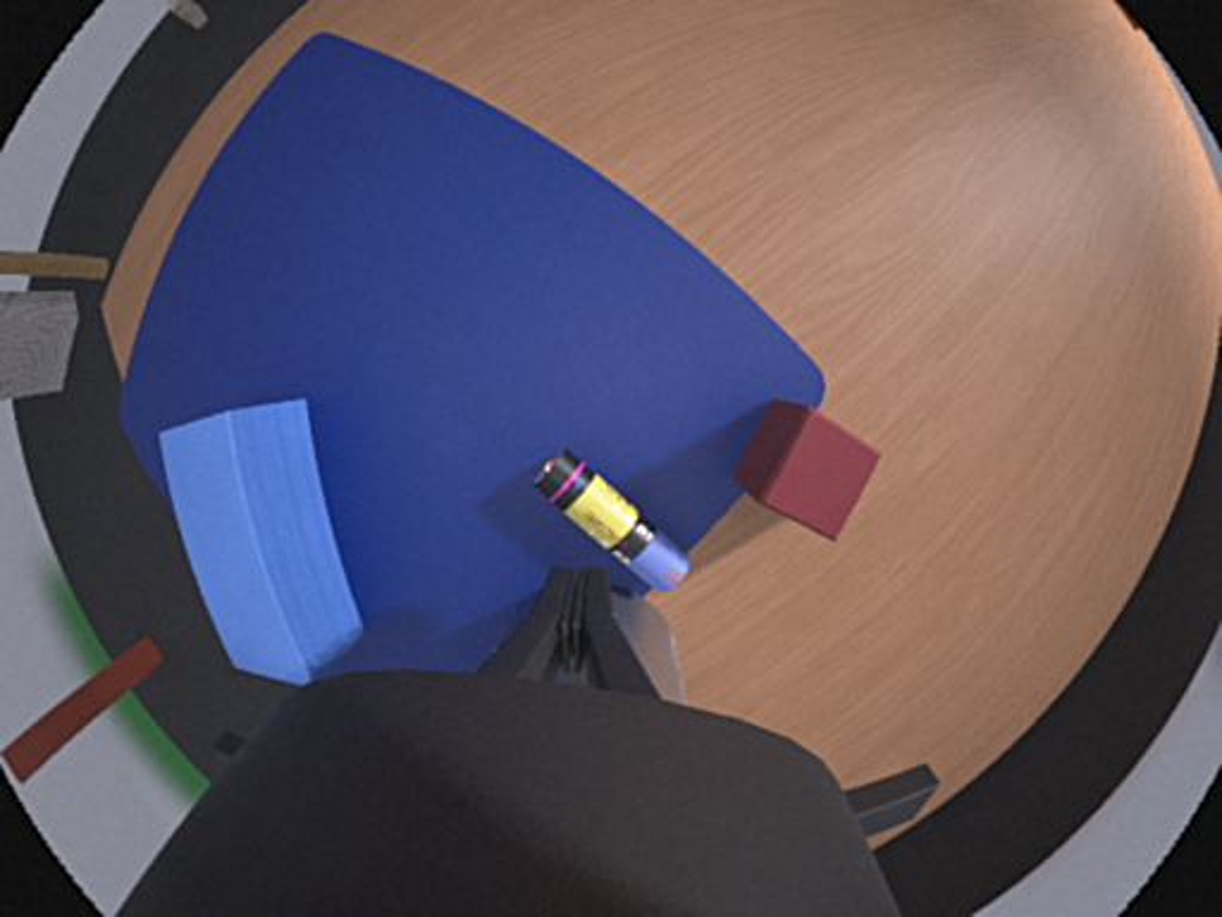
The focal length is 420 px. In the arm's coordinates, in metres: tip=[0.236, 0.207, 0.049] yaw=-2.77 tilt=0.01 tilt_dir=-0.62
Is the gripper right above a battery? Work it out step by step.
Battery: at (612, 521)
Where the gripper would land: (588, 535)
Offset right in the image ≈ 0.009 m
Offset up in the image ≈ 0.013 m
Image right, in the arm's axes = (cos(yaw), sin(yaw)) = (cos(-2.77), sin(-2.77)) = (-0.932, -0.363)
Image up, in the arm's axes = (-sin(yaw), cos(yaw)) = (0.363, -0.932)
Move = offset right × image right + offset up × image up = 0.009 × (-0.932, -0.363) + 0.013 × (0.363, -0.932) = (-0.004, -0.015) m
New position = tip + move = (0.236, 0.207) + (-0.004, -0.015) = (0.232, 0.192) m
Length of the move = √((-0.004)² + (-0.015)²) = 0.016 m
Lined up (within 0.02 m)? 0.016 < 0.02, so yes
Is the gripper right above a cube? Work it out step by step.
Cube: at (805, 466)
Where the gripper would land: (588, 535)
Offset right in the image ≈ 0.072 m
Offset up in the image ≈ 0.036 m
Image right, in the arm's axes = (cos(yaw), sin(yaw)) = (cos(-2.77), sin(-2.77)) = (-0.932, -0.363)
Image up, in the arm's axes = (-sin(yaw), cos(yaw)) = (0.363, -0.932)
Move = offset right × image right + offset up × image up = 0.072 × (-0.932, -0.363) + 0.036 × (0.363, -0.932) = (-0.054, -0.060) m
New position = tip + move = (0.236, 0.207) + (-0.054, -0.060) = (0.182, 0.147) m
Length of the move = √((-0.054)² + (-0.060)²) = 0.081 m
Lined up (within 0.02 m)? 0.081 ≥ 0.02, so no
